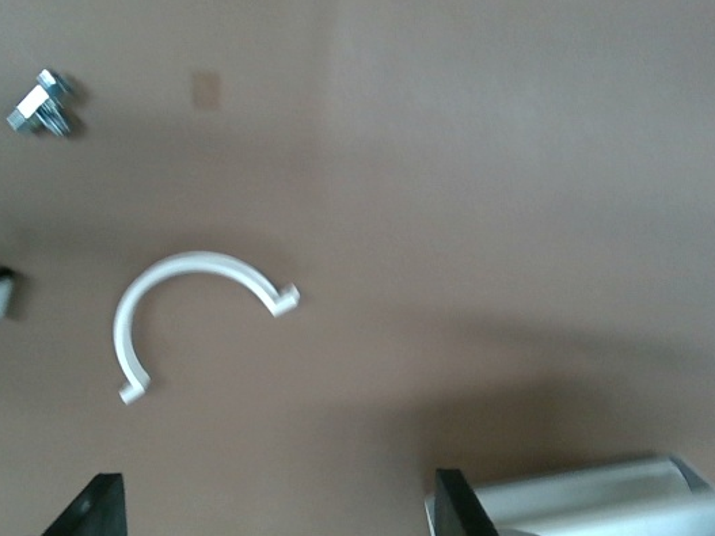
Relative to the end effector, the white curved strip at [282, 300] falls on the left.
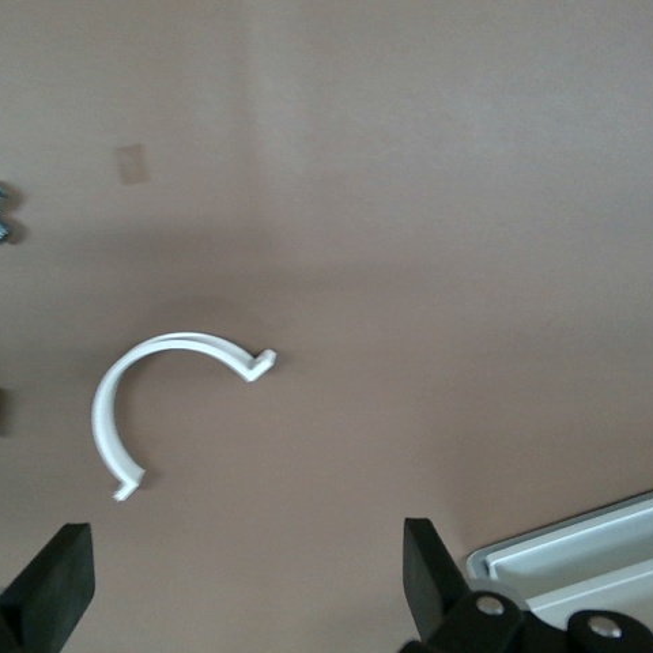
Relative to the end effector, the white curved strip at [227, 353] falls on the left.
